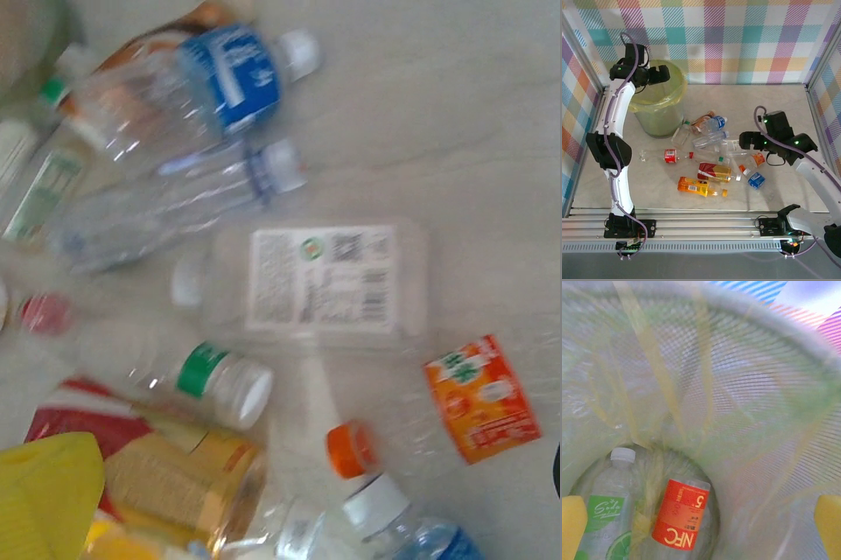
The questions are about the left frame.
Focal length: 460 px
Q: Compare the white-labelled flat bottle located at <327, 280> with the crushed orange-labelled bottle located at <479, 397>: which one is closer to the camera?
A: The crushed orange-labelled bottle
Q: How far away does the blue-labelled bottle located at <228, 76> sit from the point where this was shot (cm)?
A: 28.4 centimetres
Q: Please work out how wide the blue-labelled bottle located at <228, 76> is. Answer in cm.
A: 6.3 centimetres
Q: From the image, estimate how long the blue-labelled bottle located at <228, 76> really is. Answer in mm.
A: 175 millimetres
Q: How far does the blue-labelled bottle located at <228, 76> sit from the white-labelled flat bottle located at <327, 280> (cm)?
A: 14.3 centimetres
